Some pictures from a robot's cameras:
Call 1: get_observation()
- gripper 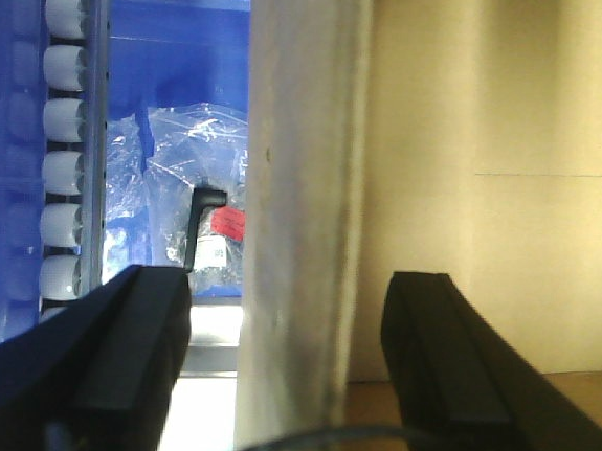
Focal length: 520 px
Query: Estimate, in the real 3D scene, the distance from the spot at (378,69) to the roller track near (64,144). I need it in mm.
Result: 221 mm.
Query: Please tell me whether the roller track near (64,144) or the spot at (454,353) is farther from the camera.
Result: The roller track near (64,144).
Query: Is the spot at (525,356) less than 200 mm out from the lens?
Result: No.
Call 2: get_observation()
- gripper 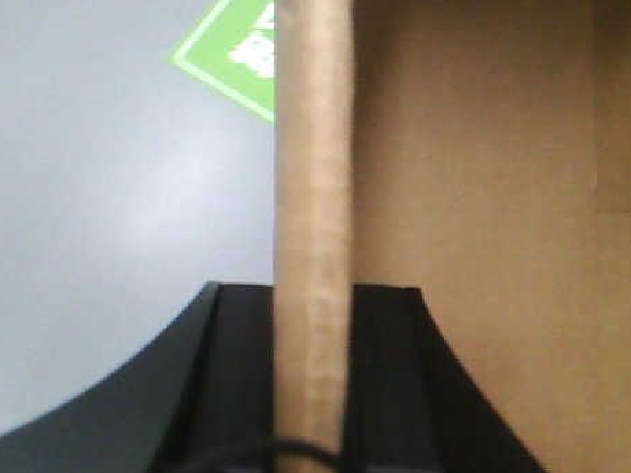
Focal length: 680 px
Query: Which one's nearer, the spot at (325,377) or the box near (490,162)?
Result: The spot at (325,377).
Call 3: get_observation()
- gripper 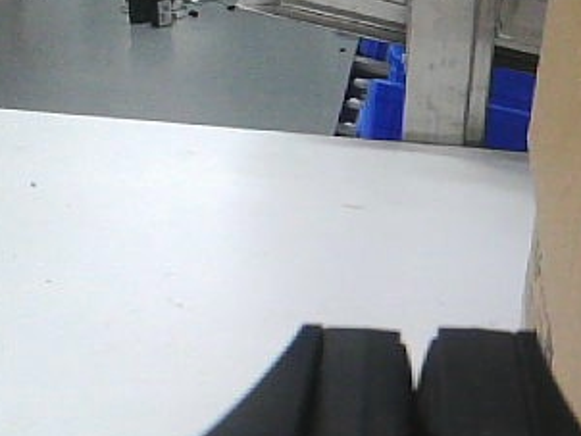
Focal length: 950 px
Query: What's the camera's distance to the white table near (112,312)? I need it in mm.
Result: 498 mm.
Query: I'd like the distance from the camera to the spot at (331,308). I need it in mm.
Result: 508 mm.
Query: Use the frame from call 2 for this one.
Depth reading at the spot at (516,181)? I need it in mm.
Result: 302 mm.
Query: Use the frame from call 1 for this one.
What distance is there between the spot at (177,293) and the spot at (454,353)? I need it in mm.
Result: 53 mm.
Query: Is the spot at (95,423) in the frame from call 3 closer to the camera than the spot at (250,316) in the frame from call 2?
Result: No.
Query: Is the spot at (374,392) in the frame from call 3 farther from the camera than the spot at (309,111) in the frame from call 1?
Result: Yes.
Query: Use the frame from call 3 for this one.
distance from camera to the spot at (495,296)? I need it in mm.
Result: 520 mm.
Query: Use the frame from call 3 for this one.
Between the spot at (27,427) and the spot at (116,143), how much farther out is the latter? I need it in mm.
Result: 277 mm.
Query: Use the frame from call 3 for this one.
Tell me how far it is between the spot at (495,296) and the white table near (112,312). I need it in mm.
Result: 204 mm.
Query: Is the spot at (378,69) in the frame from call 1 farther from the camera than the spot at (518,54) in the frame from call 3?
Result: No.
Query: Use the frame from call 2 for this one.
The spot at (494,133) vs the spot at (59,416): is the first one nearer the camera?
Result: No.
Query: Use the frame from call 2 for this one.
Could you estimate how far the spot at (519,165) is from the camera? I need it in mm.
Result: 306 mm.
